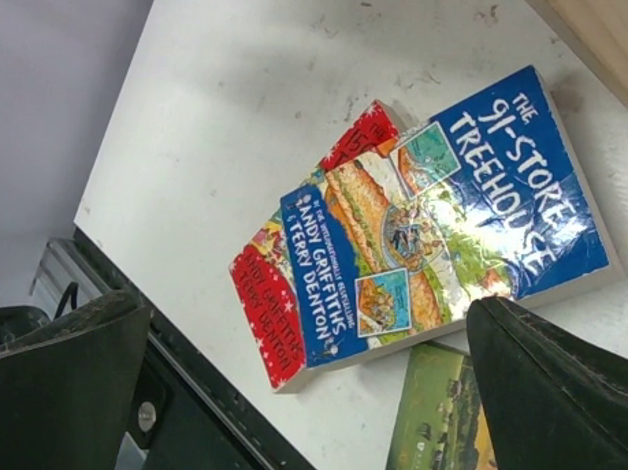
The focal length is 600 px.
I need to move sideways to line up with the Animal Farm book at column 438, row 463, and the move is eight centimetres to the right.
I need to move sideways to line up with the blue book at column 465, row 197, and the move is nine centimetres to the right.
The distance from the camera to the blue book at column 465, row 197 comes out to thirty-five centimetres.
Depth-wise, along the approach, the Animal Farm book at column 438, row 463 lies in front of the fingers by four centimetres.
